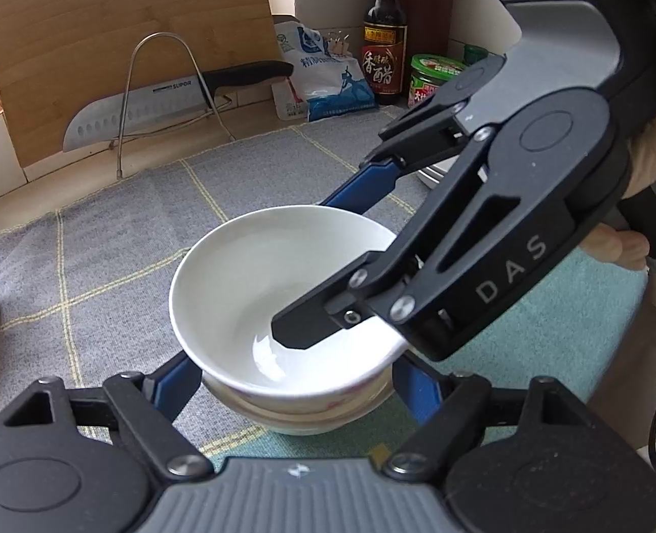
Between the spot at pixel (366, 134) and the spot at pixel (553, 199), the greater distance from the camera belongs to the spot at pixel (366, 134).
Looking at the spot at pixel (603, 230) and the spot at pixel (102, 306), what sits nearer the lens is the spot at pixel (603, 230).
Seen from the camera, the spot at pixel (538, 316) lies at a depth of 257 millimeters.
